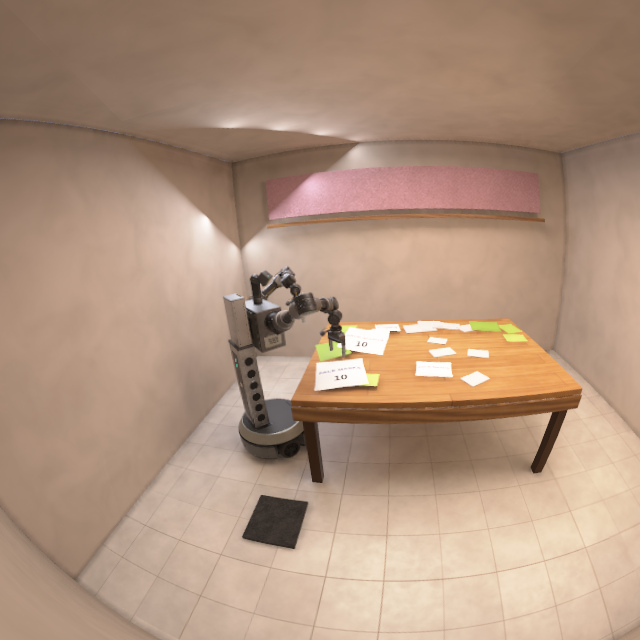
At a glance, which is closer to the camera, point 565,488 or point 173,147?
point 565,488

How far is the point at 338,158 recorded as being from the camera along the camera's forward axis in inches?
112.10

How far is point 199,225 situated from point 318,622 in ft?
10.109

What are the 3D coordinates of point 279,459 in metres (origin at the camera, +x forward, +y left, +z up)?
(2.014, 0.303, -1.043)

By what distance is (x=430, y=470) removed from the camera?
173.9 cm

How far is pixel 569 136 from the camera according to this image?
1662 millimetres

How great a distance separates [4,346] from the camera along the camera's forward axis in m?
0.805

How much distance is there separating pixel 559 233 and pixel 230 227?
3906 mm

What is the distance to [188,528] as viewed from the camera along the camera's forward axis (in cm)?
138.2

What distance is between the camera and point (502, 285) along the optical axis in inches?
115.37

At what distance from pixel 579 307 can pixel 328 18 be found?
351.1 centimetres

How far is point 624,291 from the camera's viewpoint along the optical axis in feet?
5.326

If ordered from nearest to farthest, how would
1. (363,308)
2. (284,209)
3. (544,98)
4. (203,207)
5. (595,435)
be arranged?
(544,98) → (595,435) → (203,207) → (284,209) → (363,308)

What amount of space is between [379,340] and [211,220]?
2.030 meters

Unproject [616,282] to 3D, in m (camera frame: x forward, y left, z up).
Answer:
(1.732, -2.783, 0.352)

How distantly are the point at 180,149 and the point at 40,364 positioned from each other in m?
2.087

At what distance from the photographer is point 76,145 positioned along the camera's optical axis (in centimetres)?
110.1

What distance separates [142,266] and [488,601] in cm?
292.6

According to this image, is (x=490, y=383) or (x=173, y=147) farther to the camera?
(x=173, y=147)

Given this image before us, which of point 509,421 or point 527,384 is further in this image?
point 509,421

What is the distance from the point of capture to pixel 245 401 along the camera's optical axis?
2.007 metres

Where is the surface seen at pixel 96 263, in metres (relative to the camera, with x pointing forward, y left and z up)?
(1.419, 1.374, 0.347)

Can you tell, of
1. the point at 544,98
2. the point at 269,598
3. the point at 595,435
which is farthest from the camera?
the point at 595,435
